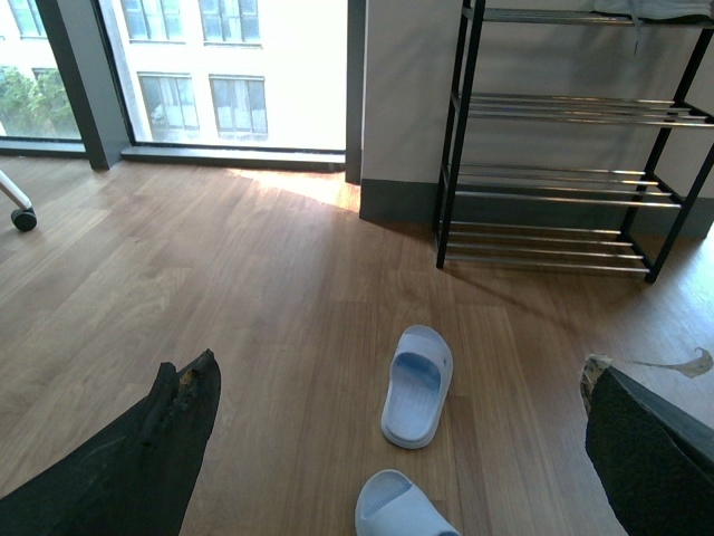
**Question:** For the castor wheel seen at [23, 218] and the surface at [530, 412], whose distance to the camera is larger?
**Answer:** castor wheel seen at [23, 218]

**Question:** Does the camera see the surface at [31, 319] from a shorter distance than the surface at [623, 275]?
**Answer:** yes

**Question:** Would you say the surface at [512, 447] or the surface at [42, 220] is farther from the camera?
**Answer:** surface at [42, 220]

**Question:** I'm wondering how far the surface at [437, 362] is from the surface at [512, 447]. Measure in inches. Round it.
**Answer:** 7

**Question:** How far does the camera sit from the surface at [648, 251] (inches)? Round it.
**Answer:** 45

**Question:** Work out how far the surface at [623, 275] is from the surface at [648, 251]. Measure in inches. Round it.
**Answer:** 7

